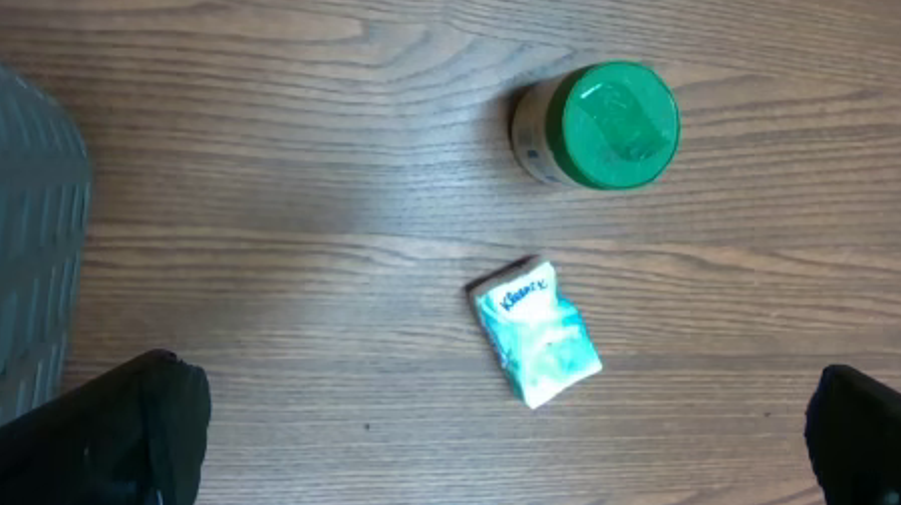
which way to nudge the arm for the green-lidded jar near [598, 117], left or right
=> Right
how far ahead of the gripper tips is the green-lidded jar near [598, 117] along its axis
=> About 22.7 cm
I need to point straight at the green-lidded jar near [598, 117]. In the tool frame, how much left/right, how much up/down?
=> 4.9 cm right / 5.0 cm down
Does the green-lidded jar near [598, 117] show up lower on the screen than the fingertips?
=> No
